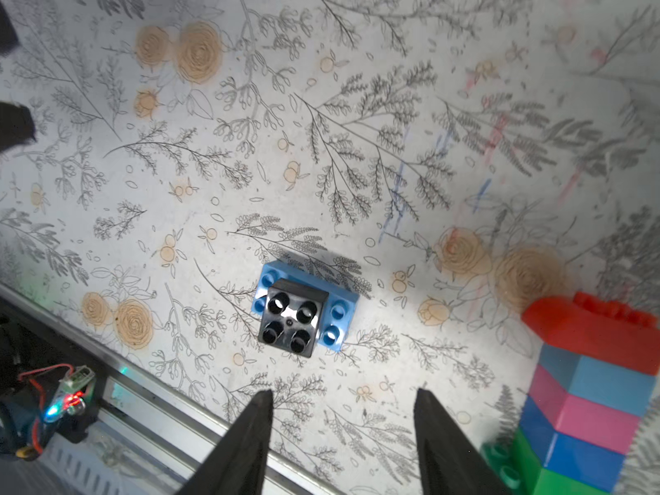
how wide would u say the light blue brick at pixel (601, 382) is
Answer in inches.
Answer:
About 0.7 inches, judging by the image.
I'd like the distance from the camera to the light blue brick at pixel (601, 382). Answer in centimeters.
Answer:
I'd say 13.1 centimeters.
